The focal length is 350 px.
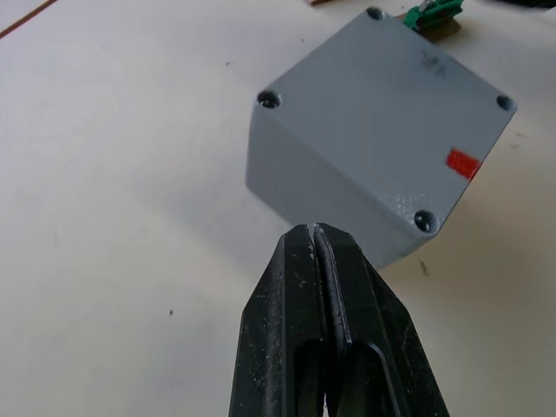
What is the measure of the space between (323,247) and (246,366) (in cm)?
3.5

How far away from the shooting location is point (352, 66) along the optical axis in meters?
0.13

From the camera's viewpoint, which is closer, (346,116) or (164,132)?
(346,116)

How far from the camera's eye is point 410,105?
124 mm

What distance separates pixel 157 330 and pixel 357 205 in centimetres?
8.8

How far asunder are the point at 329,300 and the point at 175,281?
9.0 centimetres

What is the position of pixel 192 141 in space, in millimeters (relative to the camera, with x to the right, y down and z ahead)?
(-41, -32, 164)

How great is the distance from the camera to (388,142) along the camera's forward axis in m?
0.12

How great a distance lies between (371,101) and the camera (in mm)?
121

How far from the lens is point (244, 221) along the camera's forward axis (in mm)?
154

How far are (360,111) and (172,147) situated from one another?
0.292 ft

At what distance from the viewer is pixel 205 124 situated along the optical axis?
16.8 cm

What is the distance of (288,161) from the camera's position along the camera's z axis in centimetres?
12.2

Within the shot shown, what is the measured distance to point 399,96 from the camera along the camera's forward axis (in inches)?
4.92

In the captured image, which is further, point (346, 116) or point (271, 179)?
point (271, 179)

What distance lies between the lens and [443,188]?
112 mm

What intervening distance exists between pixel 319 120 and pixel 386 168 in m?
0.03

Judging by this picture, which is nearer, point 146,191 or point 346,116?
point 346,116

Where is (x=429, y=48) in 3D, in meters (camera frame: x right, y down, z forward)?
(0.062, -0.065, 0.139)

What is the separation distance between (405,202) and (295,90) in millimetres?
52

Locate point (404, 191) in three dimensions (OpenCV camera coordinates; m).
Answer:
(0.040, -0.005, 0.108)
